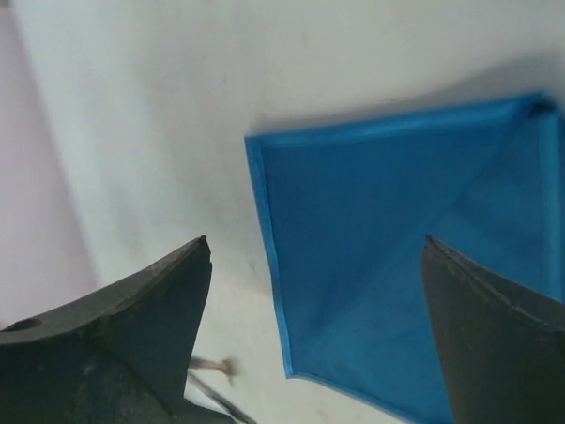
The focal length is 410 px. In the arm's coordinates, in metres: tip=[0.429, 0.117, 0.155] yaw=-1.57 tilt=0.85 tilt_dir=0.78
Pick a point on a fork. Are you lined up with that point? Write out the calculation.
Fork: at (216, 366)
Going straight down, the gripper lands at: (452, 172)
Error right in the picture ~ -0.283 m
Error up in the picture ~ -0.309 m
Picture right, in the arm's axes = (cos(yaw), sin(yaw)) = (cos(-1.57), sin(-1.57)) = (0.001, -1.000)
Picture up, in the arm's axes = (-sin(yaw), cos(yaw)) = (1.000, 0.001)
Move = error right * picture right + error up * picture up = -0.283 * (0.001, -1.000) + (-0.309) * (1.000, 0.001) = (-0.309, 0.283) m
Target = tip + move = (0.429, 0.117) + (-0.309, 0.283) = (0.120, 0.400) m
Distance to move = sqrt((-0.309)**2 + 0.283**2) = 0.419 m
Lined up (within 0.02 m)? 0.419 >= 0.02, so no
